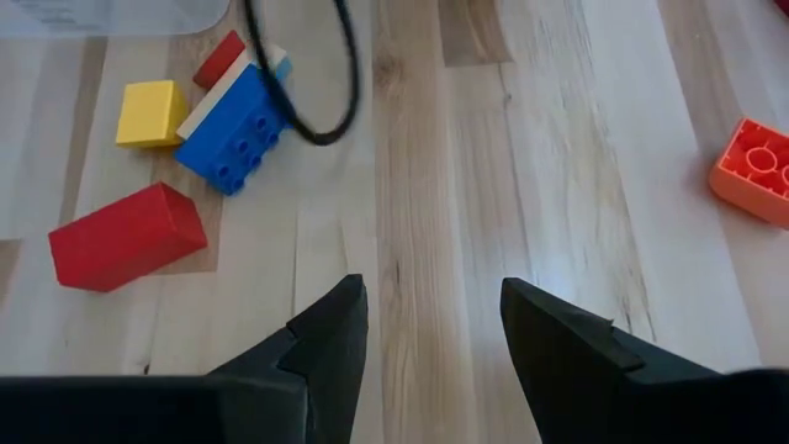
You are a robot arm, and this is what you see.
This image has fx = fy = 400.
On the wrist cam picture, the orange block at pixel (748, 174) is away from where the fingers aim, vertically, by 11 mm up.
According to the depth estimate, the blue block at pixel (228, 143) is 205 mm from the camera.
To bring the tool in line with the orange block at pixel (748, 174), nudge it right.
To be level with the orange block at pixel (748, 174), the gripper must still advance 90 mm.
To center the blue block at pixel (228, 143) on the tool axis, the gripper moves 99 mm to the left and 22 mm up.
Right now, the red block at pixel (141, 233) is 162 mm from the gripper tips.
